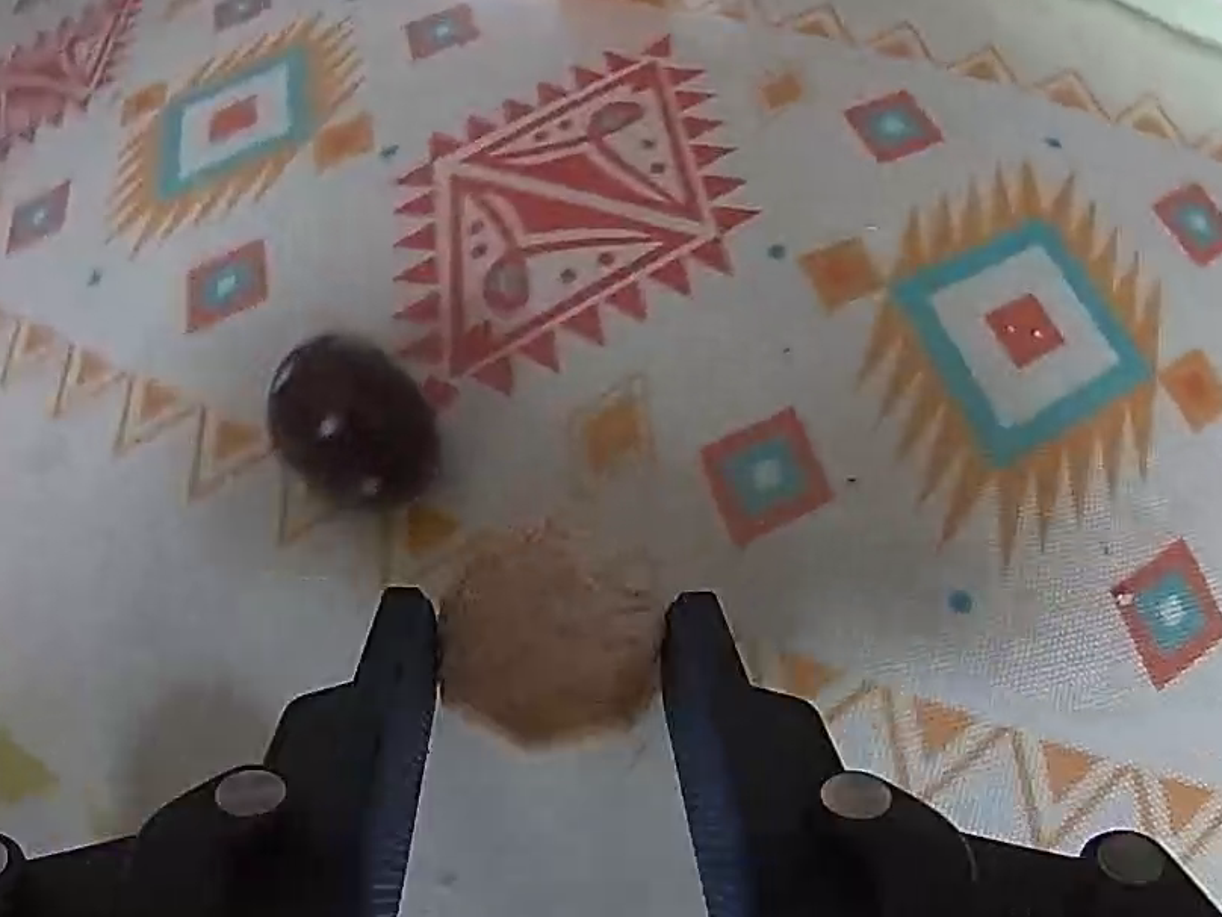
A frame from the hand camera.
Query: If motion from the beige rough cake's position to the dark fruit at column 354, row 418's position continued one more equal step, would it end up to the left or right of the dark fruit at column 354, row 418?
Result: left
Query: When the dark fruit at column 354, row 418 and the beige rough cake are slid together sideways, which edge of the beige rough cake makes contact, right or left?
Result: left
